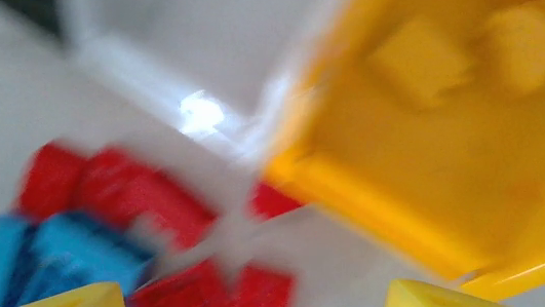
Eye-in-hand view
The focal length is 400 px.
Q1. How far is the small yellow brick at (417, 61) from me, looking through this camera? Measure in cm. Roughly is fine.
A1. About 21 centimeters.

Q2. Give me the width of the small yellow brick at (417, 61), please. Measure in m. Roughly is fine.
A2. About 0.04 meters.

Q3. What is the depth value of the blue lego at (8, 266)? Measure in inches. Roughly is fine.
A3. About 9 inches.

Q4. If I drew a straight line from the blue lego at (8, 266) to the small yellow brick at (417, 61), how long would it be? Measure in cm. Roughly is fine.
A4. About 26 centimeters.

